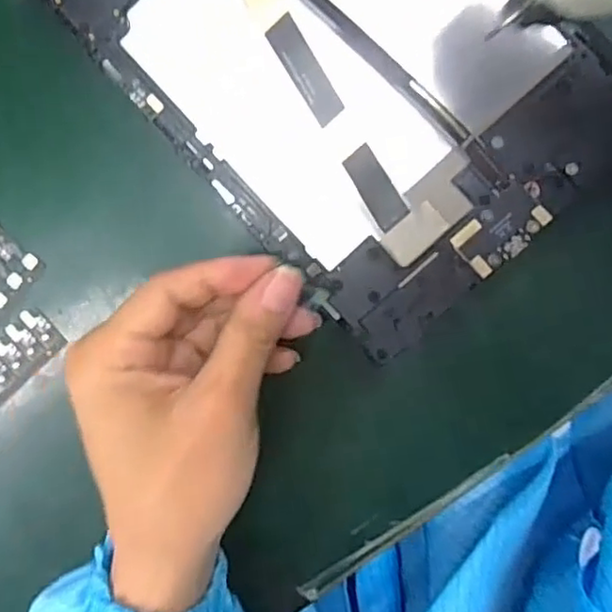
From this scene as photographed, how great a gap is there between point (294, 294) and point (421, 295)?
0.060m

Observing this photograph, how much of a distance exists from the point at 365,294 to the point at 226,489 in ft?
0.307

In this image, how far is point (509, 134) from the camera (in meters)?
0.248

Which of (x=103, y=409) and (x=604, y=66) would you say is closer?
(x=103, y=409)

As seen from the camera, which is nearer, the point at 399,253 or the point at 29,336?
the point at 399,253

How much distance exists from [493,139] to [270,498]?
0.193 metres

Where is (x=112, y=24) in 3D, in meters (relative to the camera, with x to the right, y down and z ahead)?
(-0.080, -0.116, 0.250)

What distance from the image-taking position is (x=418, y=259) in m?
0.262

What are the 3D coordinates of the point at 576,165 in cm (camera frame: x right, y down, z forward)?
(10.5, -5.5, 24.7)

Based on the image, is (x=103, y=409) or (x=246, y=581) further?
(x=246, y=581)

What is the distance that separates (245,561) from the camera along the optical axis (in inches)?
12.47

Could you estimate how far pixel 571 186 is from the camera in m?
0.251

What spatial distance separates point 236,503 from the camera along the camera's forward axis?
22.6 centimetres

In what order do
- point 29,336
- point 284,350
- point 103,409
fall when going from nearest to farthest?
point 103,409, point 284,350, point 29,336

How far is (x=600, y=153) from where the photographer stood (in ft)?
0.814

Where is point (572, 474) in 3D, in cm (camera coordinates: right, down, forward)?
(14.6, 9.0, 37.2)

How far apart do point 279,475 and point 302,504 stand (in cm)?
1.7

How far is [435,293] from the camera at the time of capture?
264mm

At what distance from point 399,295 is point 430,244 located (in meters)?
0.024

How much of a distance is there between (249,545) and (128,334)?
143 mm

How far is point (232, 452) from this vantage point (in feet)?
0.726

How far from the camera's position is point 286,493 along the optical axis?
12.50 inches

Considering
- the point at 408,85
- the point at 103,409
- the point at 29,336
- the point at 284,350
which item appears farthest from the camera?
the point at 29,336
